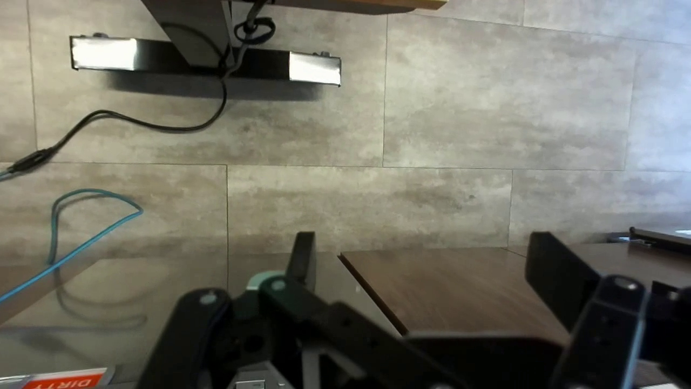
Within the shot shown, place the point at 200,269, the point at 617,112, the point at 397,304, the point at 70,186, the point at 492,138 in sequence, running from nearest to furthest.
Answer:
the point at 397,304 → the point at 200,269 → the point at 70,186 → the point at 492,138 → the point at 617,112

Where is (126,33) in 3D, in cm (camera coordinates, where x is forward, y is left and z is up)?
(101.2, 56.5, 41.8)

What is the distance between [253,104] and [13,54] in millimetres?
576

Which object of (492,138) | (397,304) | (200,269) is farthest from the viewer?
(492,138)

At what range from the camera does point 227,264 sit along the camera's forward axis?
988mm

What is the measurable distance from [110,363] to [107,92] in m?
0.78

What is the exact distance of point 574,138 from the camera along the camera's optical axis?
4.460 feet

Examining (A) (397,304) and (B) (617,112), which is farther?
(B) (617,112)

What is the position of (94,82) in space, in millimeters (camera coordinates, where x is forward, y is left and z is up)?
(1007, 645, 290)

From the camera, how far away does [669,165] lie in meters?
1.46

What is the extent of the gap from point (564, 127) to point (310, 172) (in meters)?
0.88

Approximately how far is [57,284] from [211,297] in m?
0.89

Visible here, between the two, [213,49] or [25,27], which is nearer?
[213,49]

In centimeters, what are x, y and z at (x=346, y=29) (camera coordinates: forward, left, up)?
(113.9, 0.3, 48.0)

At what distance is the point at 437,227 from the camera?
1271mm

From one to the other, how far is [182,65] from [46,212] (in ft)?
1.70

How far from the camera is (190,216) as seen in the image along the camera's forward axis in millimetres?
1092

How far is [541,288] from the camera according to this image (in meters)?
0.15

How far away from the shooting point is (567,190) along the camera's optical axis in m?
1.38

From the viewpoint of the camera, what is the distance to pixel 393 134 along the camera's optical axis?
1.21 meters

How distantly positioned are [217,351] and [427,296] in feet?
2.34

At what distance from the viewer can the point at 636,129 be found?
141.4 centimetres

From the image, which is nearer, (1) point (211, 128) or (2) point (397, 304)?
(2) point (397, 304)
